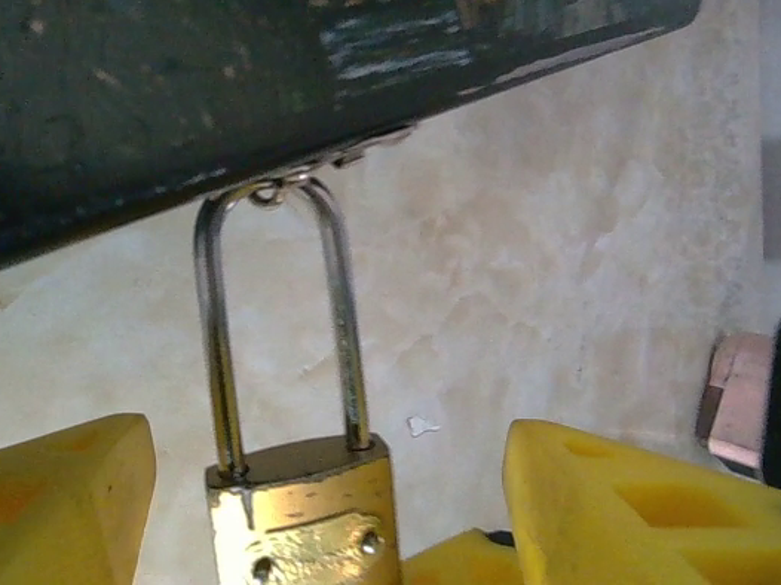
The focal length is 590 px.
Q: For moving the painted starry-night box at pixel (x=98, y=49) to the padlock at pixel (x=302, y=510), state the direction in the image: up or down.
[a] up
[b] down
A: b
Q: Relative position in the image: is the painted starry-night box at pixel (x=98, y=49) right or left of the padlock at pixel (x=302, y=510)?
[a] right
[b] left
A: b
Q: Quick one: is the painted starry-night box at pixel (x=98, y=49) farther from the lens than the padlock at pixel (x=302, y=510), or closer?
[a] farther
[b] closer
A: b
